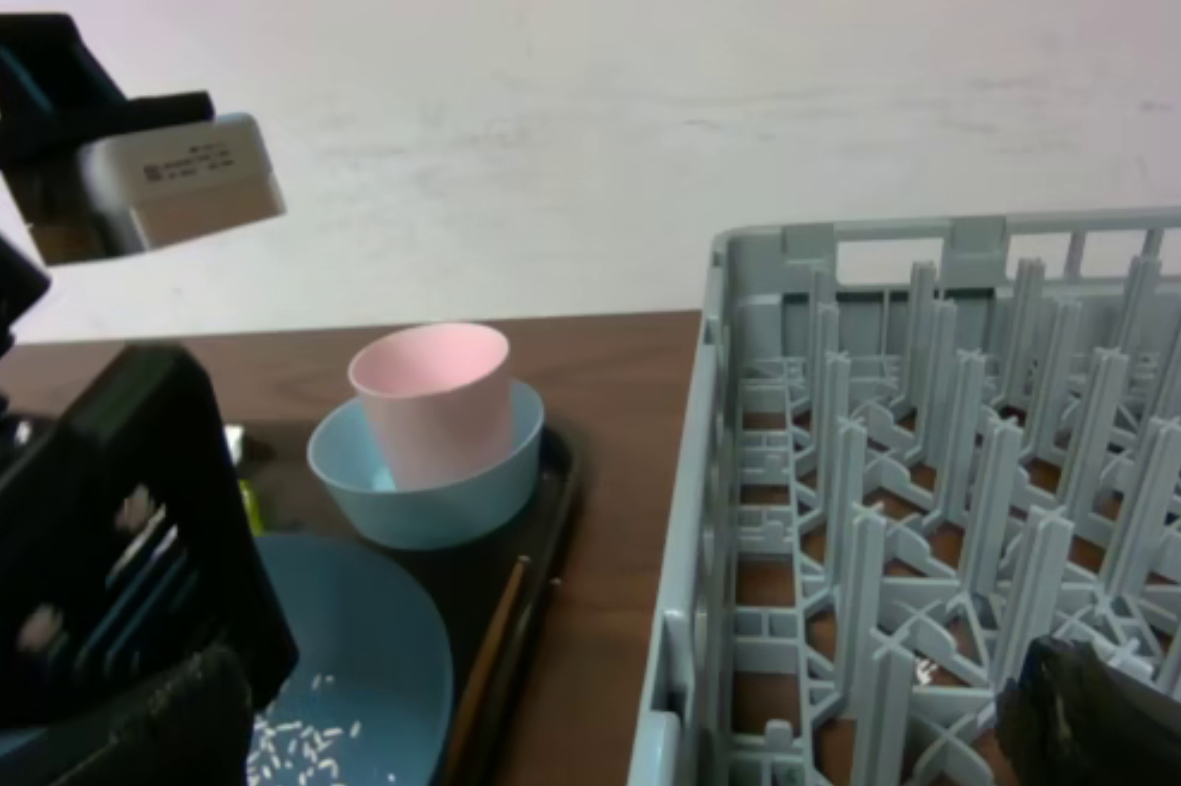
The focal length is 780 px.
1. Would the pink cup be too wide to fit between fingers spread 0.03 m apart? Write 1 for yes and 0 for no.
1
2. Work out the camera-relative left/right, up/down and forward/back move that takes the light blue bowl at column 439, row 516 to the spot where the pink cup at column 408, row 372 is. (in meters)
left: 0.021, up: 0.069 and forward: 0.026
